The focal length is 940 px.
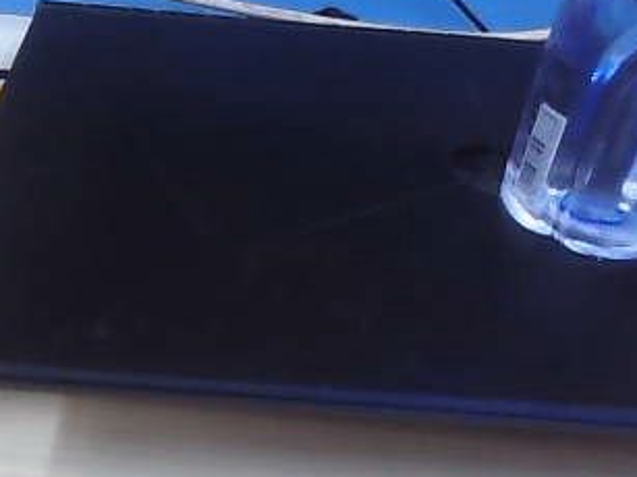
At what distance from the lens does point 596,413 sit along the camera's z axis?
0.245 meters

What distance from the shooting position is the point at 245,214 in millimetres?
298

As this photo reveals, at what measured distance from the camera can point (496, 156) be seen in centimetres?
35.3

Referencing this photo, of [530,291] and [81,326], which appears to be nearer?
[81,326]

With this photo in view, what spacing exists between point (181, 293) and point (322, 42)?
0.195 metres

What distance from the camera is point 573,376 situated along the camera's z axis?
0.834 ft

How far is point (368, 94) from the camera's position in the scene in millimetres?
383

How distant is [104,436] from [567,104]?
18.9 centimetres

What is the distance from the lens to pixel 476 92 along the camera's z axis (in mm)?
397

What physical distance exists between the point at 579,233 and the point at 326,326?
0.297 ft

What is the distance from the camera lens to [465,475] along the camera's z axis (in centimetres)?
34.1

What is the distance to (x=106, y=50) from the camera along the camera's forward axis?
0.387 meters

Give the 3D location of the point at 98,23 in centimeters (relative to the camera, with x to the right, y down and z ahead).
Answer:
(-9.5, -9.2, 40.9)

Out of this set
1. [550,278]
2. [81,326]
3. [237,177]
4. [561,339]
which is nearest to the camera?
[81,326]

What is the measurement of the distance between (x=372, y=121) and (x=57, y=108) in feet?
0.383

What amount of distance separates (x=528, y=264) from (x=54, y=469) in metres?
0.170

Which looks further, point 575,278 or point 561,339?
point 575,278

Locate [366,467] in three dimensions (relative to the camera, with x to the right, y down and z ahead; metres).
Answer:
(0.017, 0.082, 0.337)

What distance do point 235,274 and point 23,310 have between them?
61 millimetres

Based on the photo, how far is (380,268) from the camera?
0.283 meters

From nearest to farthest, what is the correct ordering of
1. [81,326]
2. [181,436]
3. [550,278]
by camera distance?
[81,326], [550,278], [181,436]

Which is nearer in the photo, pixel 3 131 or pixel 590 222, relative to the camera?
pixel 590 222

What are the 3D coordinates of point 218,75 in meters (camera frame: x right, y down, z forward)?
(-0.040, -0.065, 0.381)
